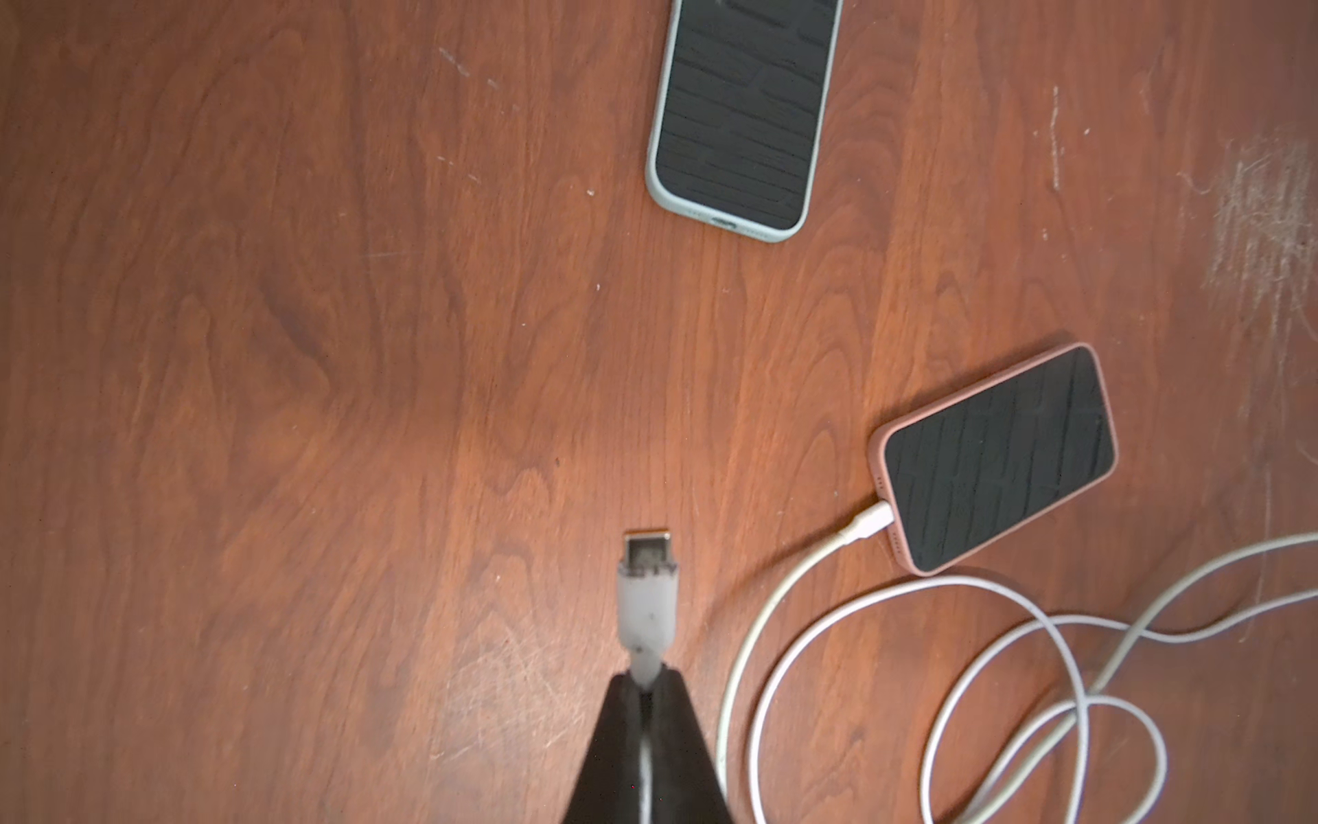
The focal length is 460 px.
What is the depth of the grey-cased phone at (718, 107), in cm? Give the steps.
Real size ≈ 7.4 cm
Edge pixels: (657, 97), (821, 124)
Size in the image = sqrt((821 - 657)^2 + (124 - 97)^2) = 166 px
Depth = focal length * real size / size in the image = 460 * 7.4 / 166 = 20.5 cm
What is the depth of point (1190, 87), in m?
0.281
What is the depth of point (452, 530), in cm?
17.9
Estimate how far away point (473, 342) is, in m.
0.179
